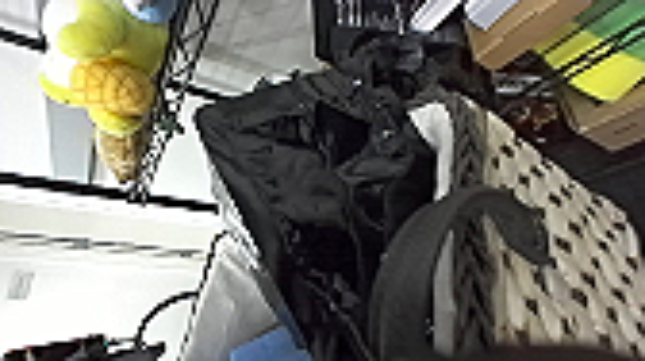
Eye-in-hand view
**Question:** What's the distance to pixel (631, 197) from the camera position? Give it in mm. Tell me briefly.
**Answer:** About 776 mm from the camera.

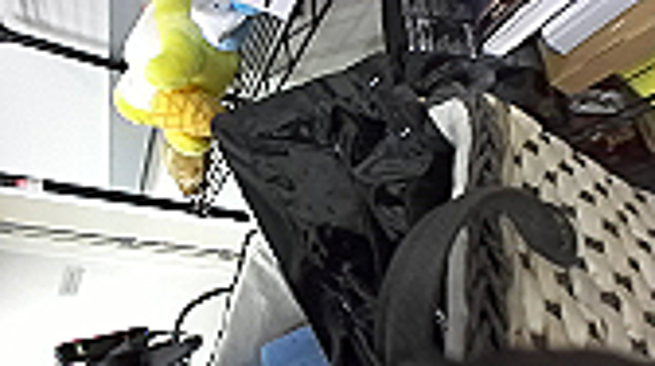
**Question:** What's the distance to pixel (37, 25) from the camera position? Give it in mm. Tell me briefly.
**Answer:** About 826 mm from the camera.

